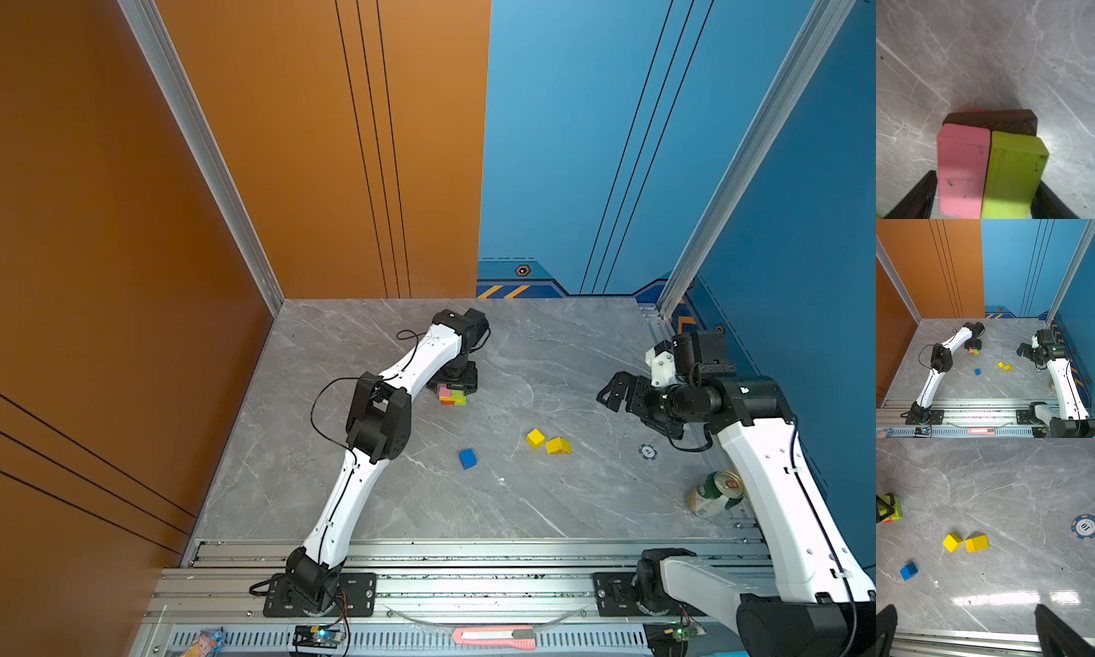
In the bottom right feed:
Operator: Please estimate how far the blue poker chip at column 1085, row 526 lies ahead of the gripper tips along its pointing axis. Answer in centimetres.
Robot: 16.0 centimetres along the approach axis.
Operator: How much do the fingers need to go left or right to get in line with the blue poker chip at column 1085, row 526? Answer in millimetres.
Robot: Just about 214 millimetres right.
